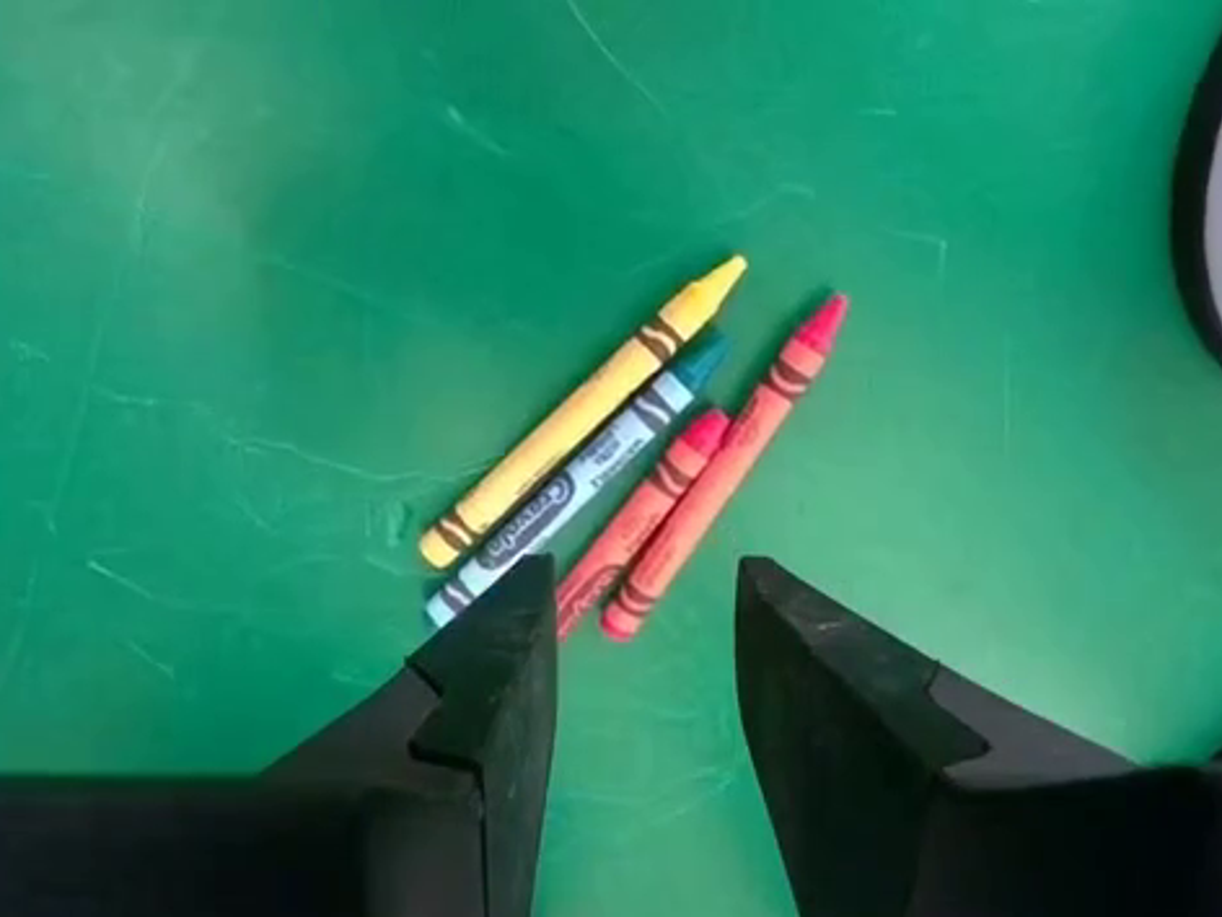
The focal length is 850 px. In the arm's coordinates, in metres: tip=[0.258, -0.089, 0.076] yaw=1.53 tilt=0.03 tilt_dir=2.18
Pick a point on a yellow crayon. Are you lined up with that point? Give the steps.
Yellow crayon: pixel (687, 312)
Where the gripper would land: (619, 422)
Gap right in the picture ~ 0.013 m
Gap up in the picture ~ 0.025 m
Picture right, in the arm's axes = (cos(yaw), sin(yaw)) = (cos(1.53), sin(1.53)) = (0.041, 0.999)
Picture up, in the arm's axes = (-sin(yaw), cos(yaw)) = (-0.999, 0.041)
Move = gap right * picture right + gap up * picture up = 0.013 * (0.041, 0.999) + 0.025 * (-0.999, 0.041) = (-0.024, 0.014) m
New position = tip + move = (0.258, -0.089) + (-0.024, 0.014) = (0.234, -0.075) m
Distance to move = sqrt((-0.024)**2 + 0.014**2) = 0.028 m
Lined up (within 0.02 m)? 0.028 >= 0.02, so no
